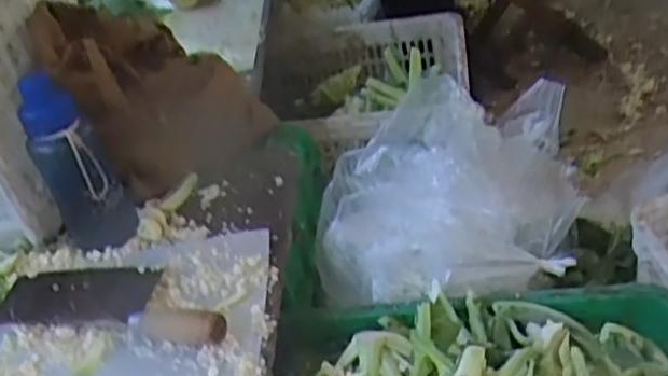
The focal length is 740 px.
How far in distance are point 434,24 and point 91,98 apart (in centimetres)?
45.9

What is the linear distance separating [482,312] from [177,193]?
1.143 ft

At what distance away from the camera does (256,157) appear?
0.81 meters

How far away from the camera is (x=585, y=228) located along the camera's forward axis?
2.918ft

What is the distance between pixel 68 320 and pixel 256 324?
18.1cm

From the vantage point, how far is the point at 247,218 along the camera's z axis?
2.522 feet

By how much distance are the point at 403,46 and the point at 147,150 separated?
39.4 centimetres

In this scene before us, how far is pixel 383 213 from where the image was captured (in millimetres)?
762

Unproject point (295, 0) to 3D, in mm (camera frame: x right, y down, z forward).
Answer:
(-60, -296, 1175)

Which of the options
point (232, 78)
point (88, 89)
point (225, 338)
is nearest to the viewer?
point (225, 338)

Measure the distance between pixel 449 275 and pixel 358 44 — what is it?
1.537ft

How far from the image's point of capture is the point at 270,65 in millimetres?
1197

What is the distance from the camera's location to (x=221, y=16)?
1.08m

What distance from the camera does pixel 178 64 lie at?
2.635 ft

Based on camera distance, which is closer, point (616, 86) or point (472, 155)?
point (472, 155)

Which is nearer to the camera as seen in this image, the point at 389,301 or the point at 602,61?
the point at 389,301

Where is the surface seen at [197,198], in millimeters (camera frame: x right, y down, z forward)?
(-146, 12, 803)

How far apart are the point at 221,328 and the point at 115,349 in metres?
0.10

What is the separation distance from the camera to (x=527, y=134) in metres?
0.88

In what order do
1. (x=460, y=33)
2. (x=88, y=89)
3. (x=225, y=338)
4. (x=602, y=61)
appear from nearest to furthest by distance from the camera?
(x=225, y=338)
(x=88, y=89)
(x=460, y=33)
(x=602, y=61)

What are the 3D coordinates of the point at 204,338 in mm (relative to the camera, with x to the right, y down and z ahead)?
(-113, 132, 654)

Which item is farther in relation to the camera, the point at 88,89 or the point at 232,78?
the point at 232,78

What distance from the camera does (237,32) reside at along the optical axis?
1033 mm
